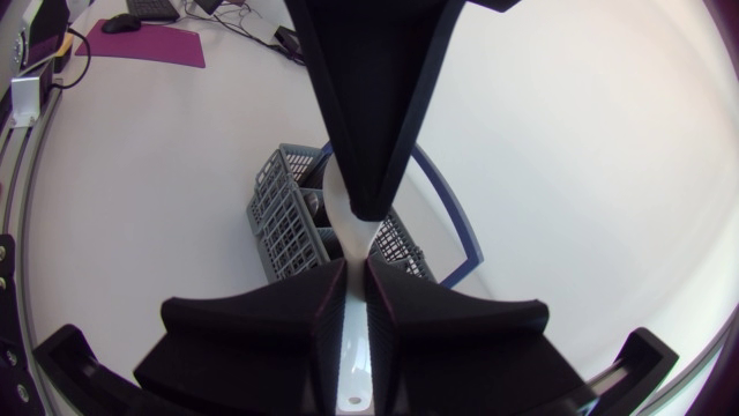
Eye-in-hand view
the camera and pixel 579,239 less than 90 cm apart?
yes
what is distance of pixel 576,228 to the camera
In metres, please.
0.521
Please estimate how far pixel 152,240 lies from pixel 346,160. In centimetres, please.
27.4
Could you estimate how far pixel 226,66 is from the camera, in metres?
0.562
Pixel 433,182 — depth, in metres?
0.228
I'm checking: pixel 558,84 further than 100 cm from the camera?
no
